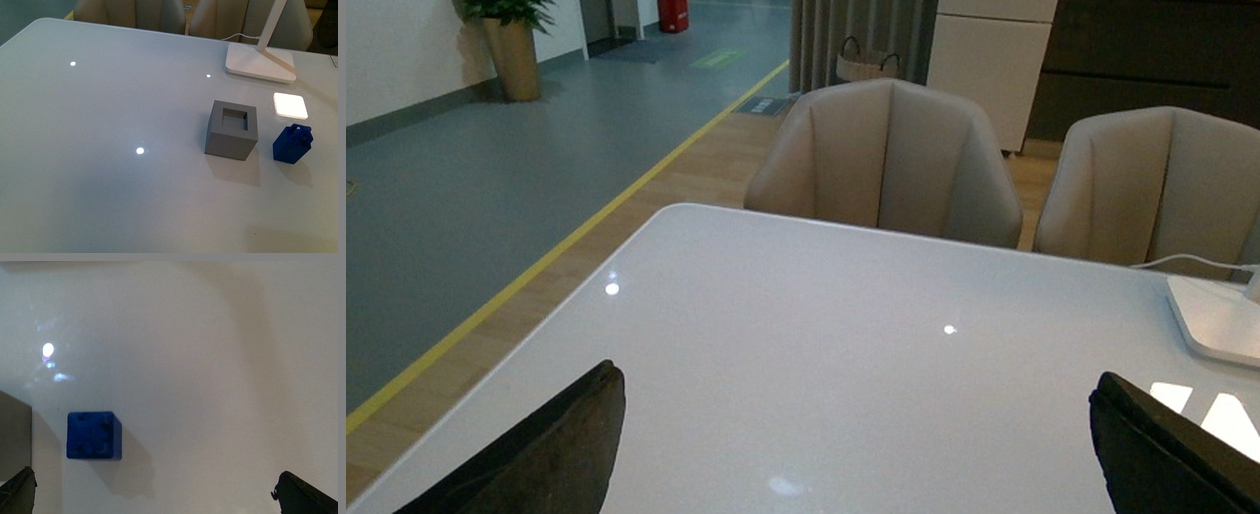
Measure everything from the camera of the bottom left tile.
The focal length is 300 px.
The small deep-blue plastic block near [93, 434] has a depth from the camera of 28cm.
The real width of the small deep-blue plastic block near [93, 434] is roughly 4cm.
